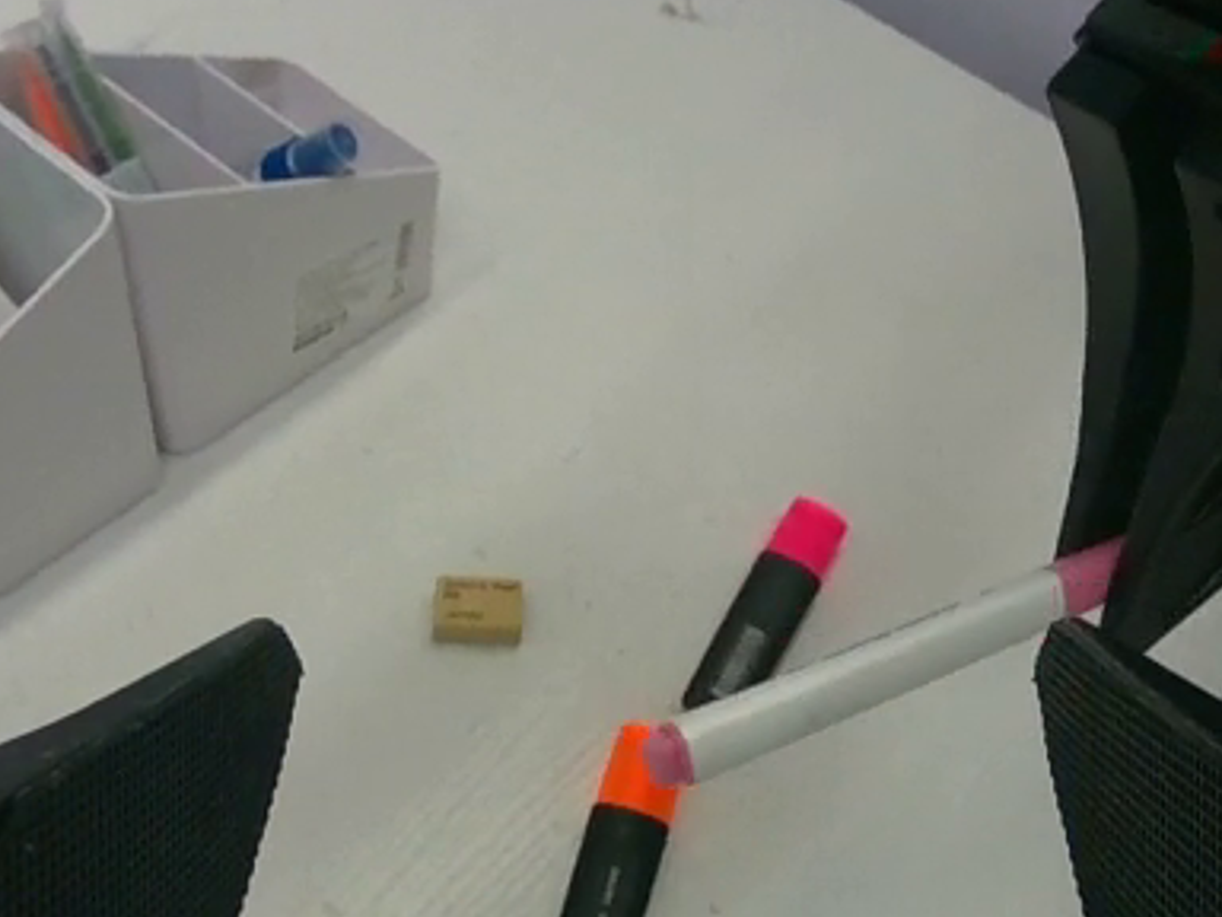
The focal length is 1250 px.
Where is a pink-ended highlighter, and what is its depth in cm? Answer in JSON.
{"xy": [752, 724], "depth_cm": 22.7}
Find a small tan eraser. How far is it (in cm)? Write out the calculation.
Position in the image: (469, 609)
Edges: (433, 608), (522, 613)
Apparent span = sqrt((522 - 433)**2 + (613 - 608)**2) = 89 px
Actual span ~ 3.2 cm
Distance from the camera = focal length * actual span / apparent span = 1250 * 3.2 / 89 = 44.9 cm
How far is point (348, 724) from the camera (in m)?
0.431
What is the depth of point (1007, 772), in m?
0.471
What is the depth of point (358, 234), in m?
0.482
